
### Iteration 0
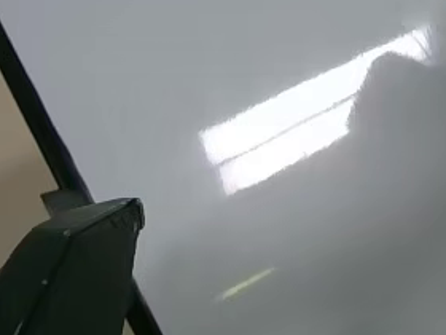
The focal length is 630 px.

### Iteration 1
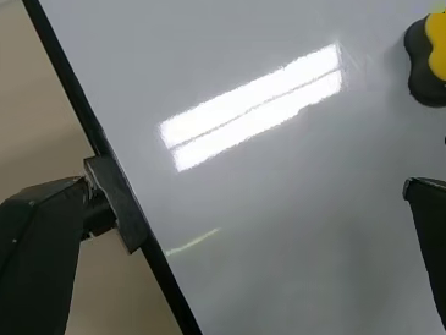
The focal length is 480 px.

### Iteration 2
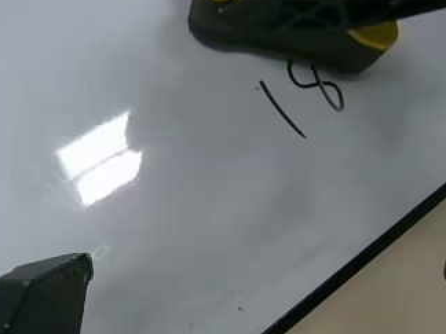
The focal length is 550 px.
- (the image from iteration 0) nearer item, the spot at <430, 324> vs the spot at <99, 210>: The spot at <99, 210>.
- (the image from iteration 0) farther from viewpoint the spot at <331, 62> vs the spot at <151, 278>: The spot at <331, 62>.
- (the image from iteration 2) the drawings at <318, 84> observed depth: 208 millimeters.
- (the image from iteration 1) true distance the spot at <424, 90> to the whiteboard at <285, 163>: 63 millimeters.
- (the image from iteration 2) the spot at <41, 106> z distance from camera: 165 millimeters.
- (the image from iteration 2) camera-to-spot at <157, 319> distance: 160 millimeters.
